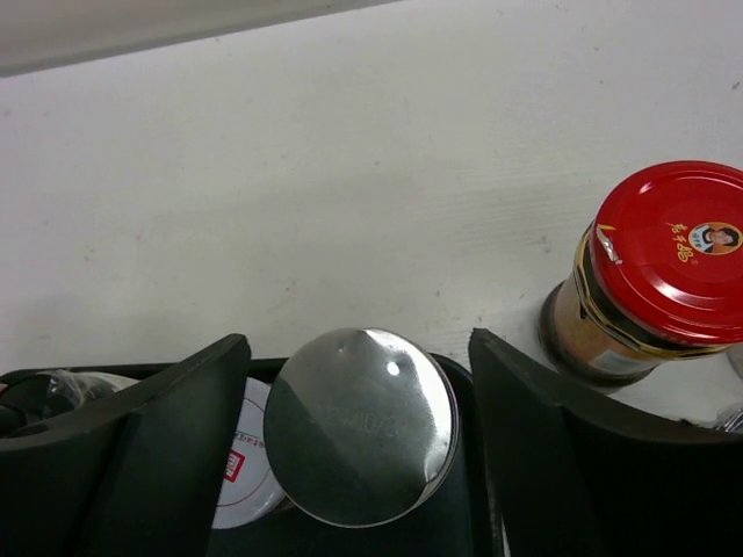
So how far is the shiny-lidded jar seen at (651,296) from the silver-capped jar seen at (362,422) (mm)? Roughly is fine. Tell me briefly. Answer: Looks like 100 millimeters.
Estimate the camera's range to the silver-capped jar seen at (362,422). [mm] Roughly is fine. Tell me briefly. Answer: Estimated at 132 millimeters.
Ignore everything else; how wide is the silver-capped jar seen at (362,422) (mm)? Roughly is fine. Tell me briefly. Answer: Just about 56 millimeters.
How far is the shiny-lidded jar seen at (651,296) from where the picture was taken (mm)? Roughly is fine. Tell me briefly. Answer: Estimated at 146 millimeters.
